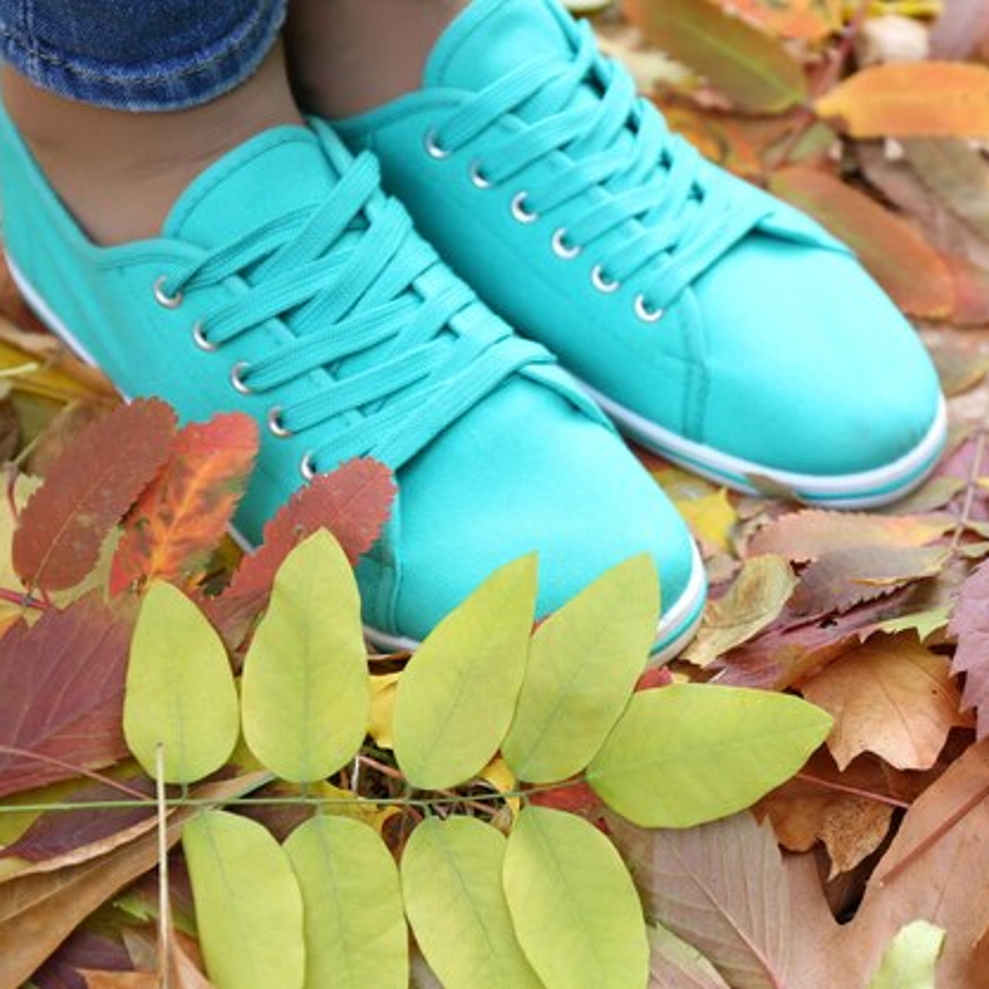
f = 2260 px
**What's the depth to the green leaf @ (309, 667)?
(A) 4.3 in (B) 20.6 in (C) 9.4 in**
(B)

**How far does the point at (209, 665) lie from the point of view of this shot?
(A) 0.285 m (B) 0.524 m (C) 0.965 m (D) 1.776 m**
(B)

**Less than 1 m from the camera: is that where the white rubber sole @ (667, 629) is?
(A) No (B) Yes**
(B)

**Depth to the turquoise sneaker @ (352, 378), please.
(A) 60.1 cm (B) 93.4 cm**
(A)

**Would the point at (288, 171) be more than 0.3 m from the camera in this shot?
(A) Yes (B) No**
(A)

